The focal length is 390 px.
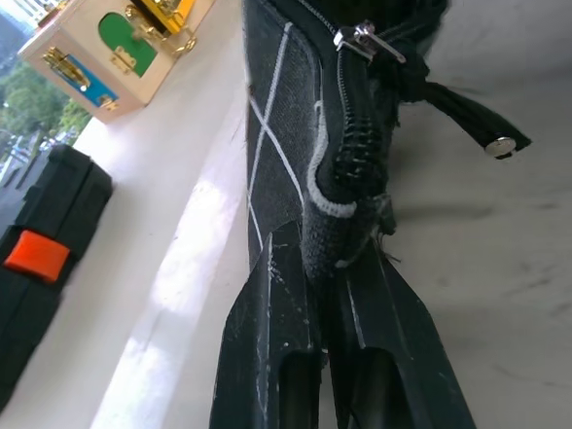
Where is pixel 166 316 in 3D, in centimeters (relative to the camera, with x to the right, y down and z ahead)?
(-6.4, 5.5, 20.7)

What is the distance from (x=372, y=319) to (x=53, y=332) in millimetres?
275

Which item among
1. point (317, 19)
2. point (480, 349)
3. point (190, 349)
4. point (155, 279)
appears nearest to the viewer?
point (317, 19)

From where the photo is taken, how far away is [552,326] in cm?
11.3

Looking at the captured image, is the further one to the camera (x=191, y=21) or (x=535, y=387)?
(x=191, y=21)

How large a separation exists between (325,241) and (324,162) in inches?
0.50

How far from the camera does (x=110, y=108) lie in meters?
0.449

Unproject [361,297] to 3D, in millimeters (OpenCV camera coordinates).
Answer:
(12, 14, 64)

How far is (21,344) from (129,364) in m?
0.100

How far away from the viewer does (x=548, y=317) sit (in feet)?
0.377

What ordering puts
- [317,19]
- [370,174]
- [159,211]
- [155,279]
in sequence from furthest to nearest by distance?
[159,211] → [155,279] → [317,19] → [370,174]

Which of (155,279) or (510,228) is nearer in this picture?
(510,228)

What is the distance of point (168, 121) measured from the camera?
14.20 inches

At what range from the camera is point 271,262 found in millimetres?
71

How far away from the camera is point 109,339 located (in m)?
0.224

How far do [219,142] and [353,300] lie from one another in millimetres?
235

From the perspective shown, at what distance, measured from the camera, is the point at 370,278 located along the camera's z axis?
0.068 metres

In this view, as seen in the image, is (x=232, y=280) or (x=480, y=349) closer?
(x=480, y=349)

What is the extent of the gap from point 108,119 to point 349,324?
48.6cm

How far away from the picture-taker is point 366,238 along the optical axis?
2.50 inches

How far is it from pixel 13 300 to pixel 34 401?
65 mm

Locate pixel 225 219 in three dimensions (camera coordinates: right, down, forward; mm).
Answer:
(-36, 3, 226)

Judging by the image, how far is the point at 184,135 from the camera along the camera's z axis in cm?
32.3
